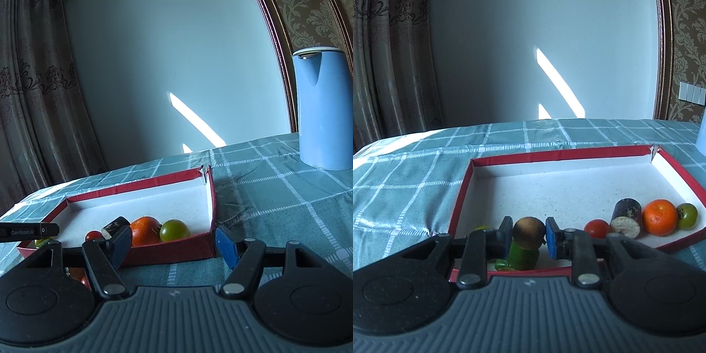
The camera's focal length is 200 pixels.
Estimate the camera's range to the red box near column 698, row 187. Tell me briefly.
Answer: About 8.3 inches from the camera.
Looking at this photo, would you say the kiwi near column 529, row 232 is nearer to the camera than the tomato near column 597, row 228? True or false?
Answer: true
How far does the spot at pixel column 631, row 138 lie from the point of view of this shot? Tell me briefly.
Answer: Estimated at 16.6 inches.
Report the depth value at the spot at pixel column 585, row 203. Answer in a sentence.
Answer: It's about 9.8 inches away.
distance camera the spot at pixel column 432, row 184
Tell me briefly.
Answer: Somewhere near 11.6 inches.
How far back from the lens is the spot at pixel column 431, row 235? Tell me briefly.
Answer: Approximately 8.4 inches.
